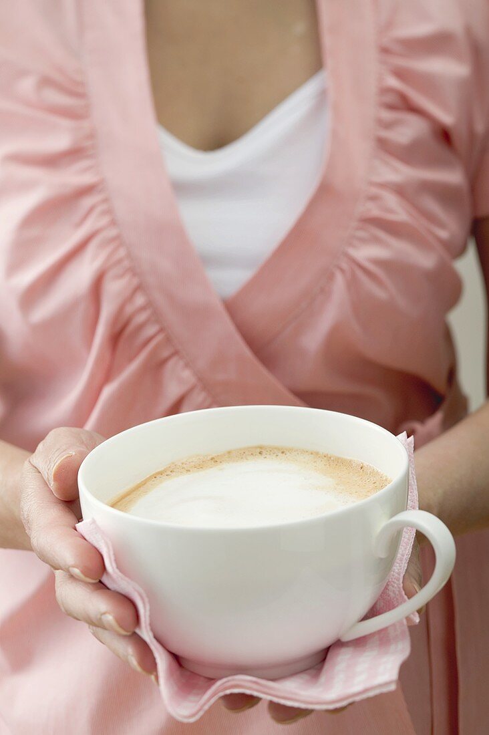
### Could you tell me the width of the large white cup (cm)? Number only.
14.2

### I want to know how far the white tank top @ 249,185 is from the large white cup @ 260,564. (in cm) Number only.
34.3

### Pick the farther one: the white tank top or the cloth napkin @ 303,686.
white tank top

